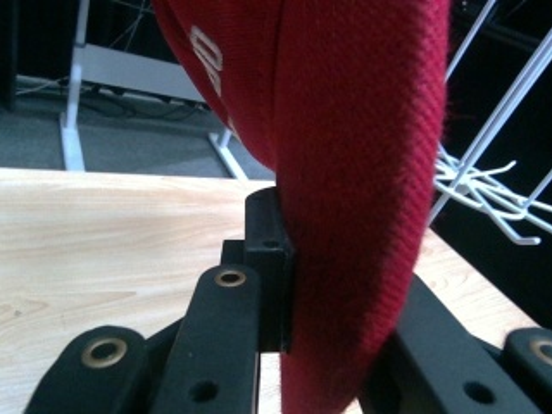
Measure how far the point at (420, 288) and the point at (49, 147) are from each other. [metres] 1.67 meters
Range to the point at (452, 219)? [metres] 1.40 meters
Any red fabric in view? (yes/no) yes
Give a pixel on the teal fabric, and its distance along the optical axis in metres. no teal fabric in this image
